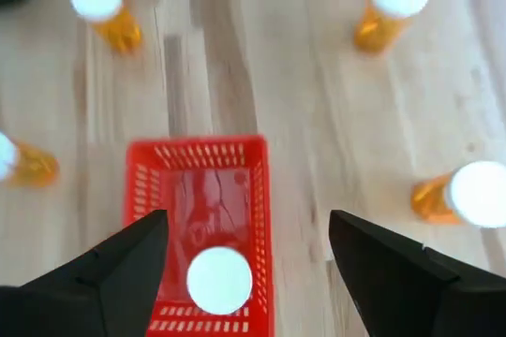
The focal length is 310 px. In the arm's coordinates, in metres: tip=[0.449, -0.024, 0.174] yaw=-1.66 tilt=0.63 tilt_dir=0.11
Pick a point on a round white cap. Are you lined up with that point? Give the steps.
Round white cap: at (483, 190)
Going straight down, the gripper lands at: (264, 235)
Error right in the picture ~ 0.149 m
Error up in the picture ~ 0.028 m
Picture right, in the arm's axes = (cos(yaw), sin(yaw)) = (cos(-1.66), sin(-1.66)) = (-0.089, -0.996)
Picture up, in the arm's axes = (-sin(yaw), cos(yaw)) = (0.996, -0.089)
Move = error right * picture right + error up * picture up = 0.149 * (-0.089, -0.996) + 0.028 * (0.996, -0.089) = (0.015, -0.151) m
Target = tip + move = (0.449, -0.024) + (0.015, -0.151) = (0.464, -0.175) m
Length of the move = sqrt(0.015**2 + (-0.151)**2) = 0.152 m
Lined up (within 0.02 m)? 0.152 >= 0.02, so no
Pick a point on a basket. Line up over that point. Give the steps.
Basket: at (197, 177)
Going straight down, the gripper lands at: (264, 235)
Error right in the picture ~ -0.062 m
Error up in the picture ~ 0.057 m
Picture right, in the arm's axes = (cos(yaw), sin(yaw)) = (cos(-1.66), sin(-1.66)) = (-0.089, -0.996)
Picture up, in the arm's axes = (-sin(yaw), cos(yaw)) = (0.996, -0.089)
Move = error right * picture right + error up * picture up = -0.062 * (-0.089, -0.996) + 0.057 * (0.996, -0.089) = (0.062, 0.057) m
Target = tip + move = (0.449, -0.024) + (0.062, 0.057) = (0.511, 0.033) m
Length of the move = sqrt(0.062**2 + 0.057**2) = 0.084 m
Already lined up (within 0.02 m)? 0.084 >= 0.02, so no
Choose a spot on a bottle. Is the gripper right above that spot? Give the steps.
Bottle: at (105, 13)
Going straight down, the gripper lands at: (264, 235)
Error right in the picture ~ -0.134 m
Error up in the picture ~ 0.193 m
Picture right, in the arm's axes = (cos(yaw), sin(yaw)) = (cos(-1.66), sin(-1.66)) = (-0.089, -0.996)
Picture up, in the arm's axes = (-sin(yaw), cos(yaw)) = (0.996, -0.089)
Move = error right * picture right + error up * picture up = -0.134 * (-0.089, -0.996) + 0.193 * (0.996, -0.089) = (0.204, 0.116) m
Target = tip + move = (0.449, -0.024) + (0.204, 0.116) = (0.653, 0.092) m
Length of the move = sqrt(0.204**2 + 0.116**2) = 0.235 m
Lined up (within 0.02 m)? 0.235 >= 0.02, so no
